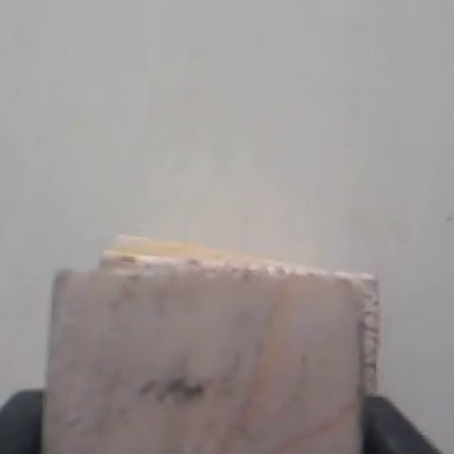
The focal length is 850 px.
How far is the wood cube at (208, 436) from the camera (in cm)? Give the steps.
Physical size ~ 3.7 cm
Opposite edges: (44, 429), (359, 443)
Apparent size = sqrt((359 - 44)**2 + (443 - 429)**2) = 315 px
Distance = focal length * physical size / apparent size = 850 * 3.7 / 315 = 10.0 cm
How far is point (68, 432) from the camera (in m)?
0.101
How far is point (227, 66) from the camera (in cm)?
34.9
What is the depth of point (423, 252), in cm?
33.6
